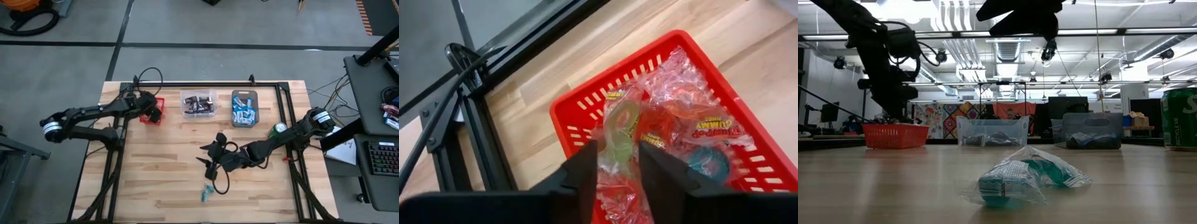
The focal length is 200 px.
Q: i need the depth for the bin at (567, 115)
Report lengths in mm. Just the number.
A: 161
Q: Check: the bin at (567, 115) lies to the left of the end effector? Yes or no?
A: yes
